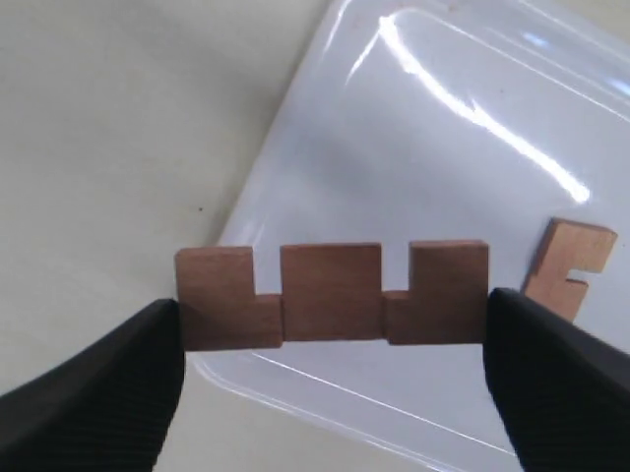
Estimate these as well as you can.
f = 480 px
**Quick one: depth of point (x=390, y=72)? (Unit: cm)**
17.5 cm

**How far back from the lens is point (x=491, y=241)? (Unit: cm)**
19.9 cm

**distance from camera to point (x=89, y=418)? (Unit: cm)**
7.6 cm

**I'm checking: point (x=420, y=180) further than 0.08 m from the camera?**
yes

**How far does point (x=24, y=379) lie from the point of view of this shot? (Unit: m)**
0.223 m

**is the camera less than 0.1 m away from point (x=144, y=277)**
no

